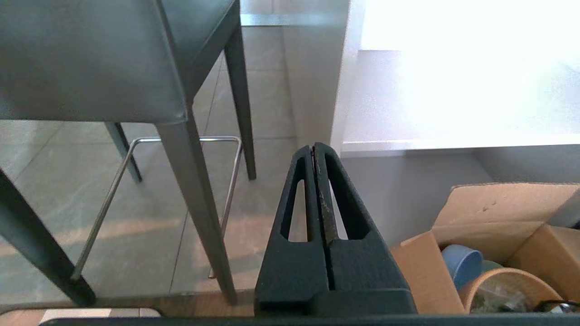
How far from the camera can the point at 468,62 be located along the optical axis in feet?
1.99

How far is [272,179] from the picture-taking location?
973 mm

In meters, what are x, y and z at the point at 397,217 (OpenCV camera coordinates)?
(0.264, 0.128, 0.716)

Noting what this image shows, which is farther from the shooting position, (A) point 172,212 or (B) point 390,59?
(A) point 172,212

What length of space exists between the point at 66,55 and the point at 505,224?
759 millimetres

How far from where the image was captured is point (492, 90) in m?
0.52

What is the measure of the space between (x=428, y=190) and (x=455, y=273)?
0.27 meters

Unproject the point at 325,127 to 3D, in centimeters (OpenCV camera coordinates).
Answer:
(5.3, -5.9, 44.7)

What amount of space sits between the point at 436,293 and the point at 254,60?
4.709 feet

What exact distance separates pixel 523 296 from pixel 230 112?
1.11m

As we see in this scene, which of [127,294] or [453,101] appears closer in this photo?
[453,101]

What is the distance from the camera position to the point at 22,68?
0.998 feet

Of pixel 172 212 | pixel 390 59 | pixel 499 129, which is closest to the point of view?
pixel 499 129

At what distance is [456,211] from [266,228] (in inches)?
19.40

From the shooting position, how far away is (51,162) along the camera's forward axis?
1.01 m

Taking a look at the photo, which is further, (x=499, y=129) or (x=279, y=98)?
(x=279, y=98)

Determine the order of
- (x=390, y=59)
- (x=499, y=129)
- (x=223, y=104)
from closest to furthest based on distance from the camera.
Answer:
(x=499, y=129), (x=390, y=59), (x=223, y=104)

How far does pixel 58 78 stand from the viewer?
12.31 inches

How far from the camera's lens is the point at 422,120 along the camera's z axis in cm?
45.9

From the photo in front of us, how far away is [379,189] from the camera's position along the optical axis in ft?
2.56

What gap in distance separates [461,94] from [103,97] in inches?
21.79

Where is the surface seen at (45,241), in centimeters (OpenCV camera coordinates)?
(-47.0, 14.4, 55.2)

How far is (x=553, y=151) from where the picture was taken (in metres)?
0.61
